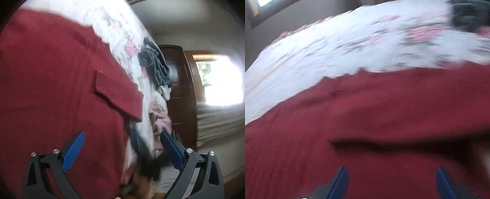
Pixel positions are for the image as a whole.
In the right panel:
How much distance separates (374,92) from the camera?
0.308 meters

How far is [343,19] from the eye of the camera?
1021mm

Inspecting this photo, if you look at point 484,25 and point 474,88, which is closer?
point 474,88

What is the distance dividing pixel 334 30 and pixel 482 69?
813 millimetres

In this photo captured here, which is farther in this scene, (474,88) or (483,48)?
(483,48)

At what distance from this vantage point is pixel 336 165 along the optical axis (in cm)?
20.8

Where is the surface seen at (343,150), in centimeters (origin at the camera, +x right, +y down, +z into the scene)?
(-3.4, 6.9, 22.5)

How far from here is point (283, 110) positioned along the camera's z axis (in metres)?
0.383

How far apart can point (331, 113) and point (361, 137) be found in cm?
9.6

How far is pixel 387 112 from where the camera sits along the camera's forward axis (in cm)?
25.1

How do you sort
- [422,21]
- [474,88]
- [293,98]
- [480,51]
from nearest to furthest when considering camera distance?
[474,88] → [480,51] → [293,98] → [422,21]

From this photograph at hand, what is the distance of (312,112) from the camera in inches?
12.76

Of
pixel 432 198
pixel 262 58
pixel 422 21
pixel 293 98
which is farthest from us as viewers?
pixel 262 58

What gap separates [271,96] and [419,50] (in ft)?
1.568

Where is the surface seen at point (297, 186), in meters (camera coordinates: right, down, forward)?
(-0.102, 0.114, 0.200)

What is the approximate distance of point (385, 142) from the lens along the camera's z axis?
0.210 m

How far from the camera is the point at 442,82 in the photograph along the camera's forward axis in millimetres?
259

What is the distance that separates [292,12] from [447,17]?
1736 mm

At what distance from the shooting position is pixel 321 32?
3.146ft

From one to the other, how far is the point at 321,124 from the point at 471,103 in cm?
24.0

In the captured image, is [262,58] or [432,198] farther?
[262,58]

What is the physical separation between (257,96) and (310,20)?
148.0cm

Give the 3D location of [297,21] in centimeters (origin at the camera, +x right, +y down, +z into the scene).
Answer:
(-83.0, -92.6, 171.9)
